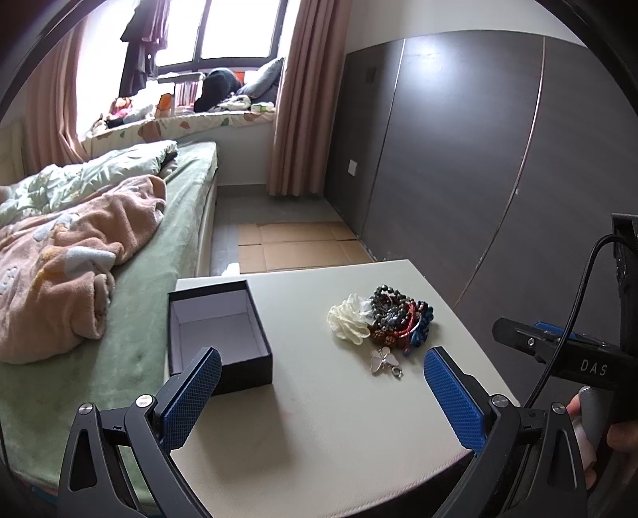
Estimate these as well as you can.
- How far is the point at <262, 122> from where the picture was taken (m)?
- Roughly 1.411 m
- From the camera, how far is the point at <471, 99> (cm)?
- Roughly 53.2 cm
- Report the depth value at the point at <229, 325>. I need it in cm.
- Roughly 30.1 cm
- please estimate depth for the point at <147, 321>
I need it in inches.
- Roughly 11.0 in
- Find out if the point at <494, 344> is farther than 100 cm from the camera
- No
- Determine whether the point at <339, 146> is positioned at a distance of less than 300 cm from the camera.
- Yes
